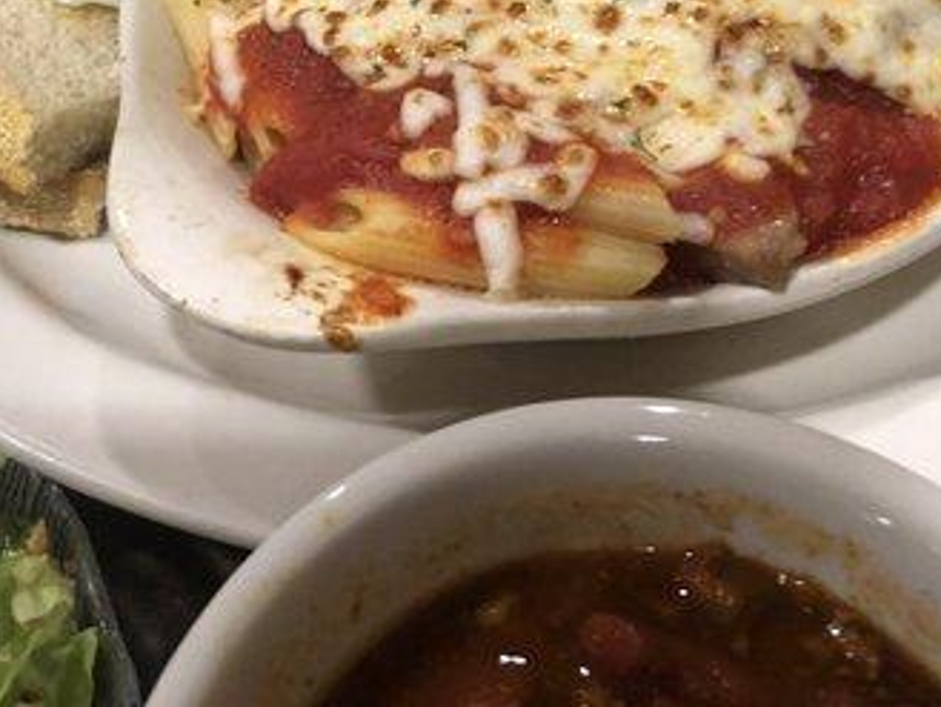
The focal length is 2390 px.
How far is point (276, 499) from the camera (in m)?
0.375
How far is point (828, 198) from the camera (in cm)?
38.6
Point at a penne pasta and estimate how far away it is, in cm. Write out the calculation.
Location: (461, 267)
Edge pixels: (284, 224), (656, 273)
Apparent size = √((656 − 284)² + (273 − 224)²) = 375 px
Actual size ≈ 5.9 cm
Distance = focal length × actual size / apparent size = 2390 × 5.9 / 375 = 37.6 cm
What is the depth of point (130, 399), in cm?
39.4
